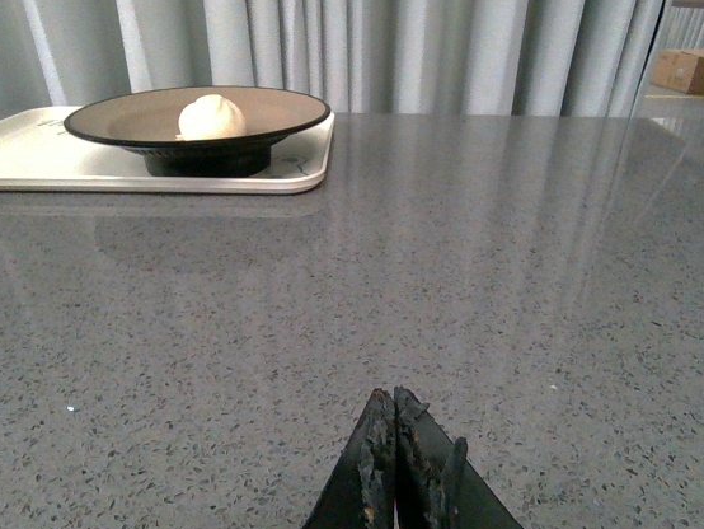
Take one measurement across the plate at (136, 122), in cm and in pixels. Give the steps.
Actual span ≈ 17.2 cm
Opposite edges: (70, 132), (295, 132)
Span in pixels = 295 − 70 = 225 px
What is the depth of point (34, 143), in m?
0.535
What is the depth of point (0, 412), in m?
0.199
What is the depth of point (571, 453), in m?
0.184
